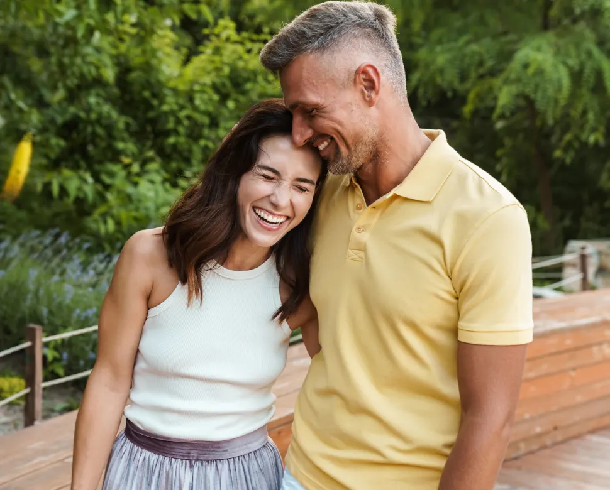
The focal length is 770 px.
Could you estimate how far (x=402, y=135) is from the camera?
1.80 metres

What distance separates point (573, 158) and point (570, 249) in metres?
1.70

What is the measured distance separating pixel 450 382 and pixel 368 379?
0.18 metres

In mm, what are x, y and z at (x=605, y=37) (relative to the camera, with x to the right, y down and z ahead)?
(2801, -1939, 7176)

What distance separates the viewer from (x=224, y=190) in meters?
1.98

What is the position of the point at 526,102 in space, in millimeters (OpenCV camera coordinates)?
(2476, -1591, 8594)

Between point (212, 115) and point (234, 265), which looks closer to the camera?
point (234, 265)

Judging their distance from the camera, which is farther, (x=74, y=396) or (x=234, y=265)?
(x=74, y=396)

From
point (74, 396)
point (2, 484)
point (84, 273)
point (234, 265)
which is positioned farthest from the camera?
point (84, 273)

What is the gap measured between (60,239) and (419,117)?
630cm

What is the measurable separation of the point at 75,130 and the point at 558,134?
17.3ft

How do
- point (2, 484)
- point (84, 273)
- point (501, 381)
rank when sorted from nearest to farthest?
point (501, 381)
point (2, 484)
point (84, 273)

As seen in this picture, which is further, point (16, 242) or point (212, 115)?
point (212, 115)

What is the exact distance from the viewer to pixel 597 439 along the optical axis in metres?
4.44

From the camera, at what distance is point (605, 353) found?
4344 millimetres

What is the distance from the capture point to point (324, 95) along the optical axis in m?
1.73

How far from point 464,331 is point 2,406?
127 inches

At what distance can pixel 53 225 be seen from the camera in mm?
5969

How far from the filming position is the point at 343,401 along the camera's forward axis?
177 centimetres

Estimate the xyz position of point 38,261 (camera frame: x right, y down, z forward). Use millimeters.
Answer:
(-1789, 108, 5168)

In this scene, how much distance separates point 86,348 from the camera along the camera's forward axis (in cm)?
423

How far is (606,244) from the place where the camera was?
8898mm

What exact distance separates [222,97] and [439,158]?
5.44m
